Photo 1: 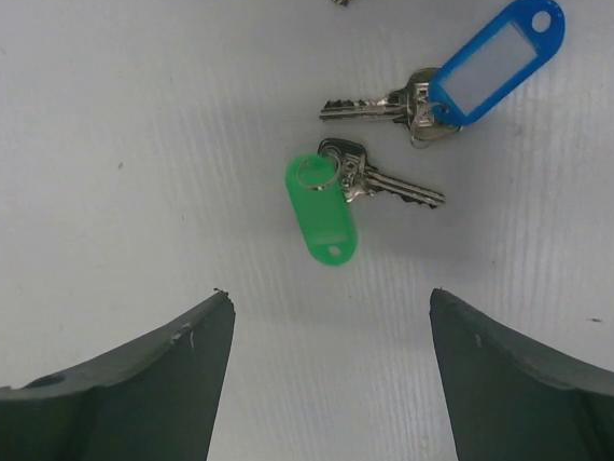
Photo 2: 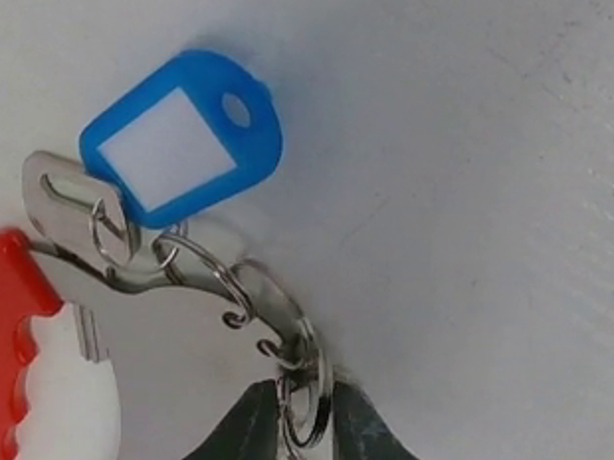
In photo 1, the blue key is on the right.
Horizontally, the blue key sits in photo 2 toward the left.
